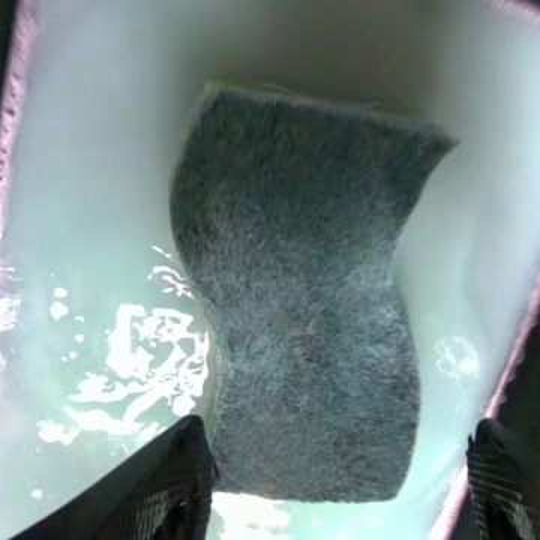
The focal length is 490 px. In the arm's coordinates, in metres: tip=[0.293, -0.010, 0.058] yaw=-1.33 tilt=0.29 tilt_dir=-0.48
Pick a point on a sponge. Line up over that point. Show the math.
Sponge: at (300, 174)
Going straight down, the gripper lands at: (307, 358)
Gap right in the image ≈ -0.001 m
Gap up in the image ≈ 0.050 m
Image right, in the arm's axes = (cos(yaw), sin(yaw)) = (cos(-1.33), sin(-1.33)) = (0.238, -0.971)
Image up, in the arm's axes = (-sin(yaw), cos(yaw)) = (0.971, 0.238)
Move = gap right · image right + gap up · image up = -0.001 · (0.238, -0.971) + 0.050 · (0.971, 0.238) = (0.048, 0.013) m
Target = tip + move = (0.293, -0.010) + (0.048, 0.013) = (0.341, 0.003) m
Length of the move = √(0.048² + 0.013²) = 0.050 m
Lined up already (within 0.02 m)? 0.050 ≥ 0.02, so no
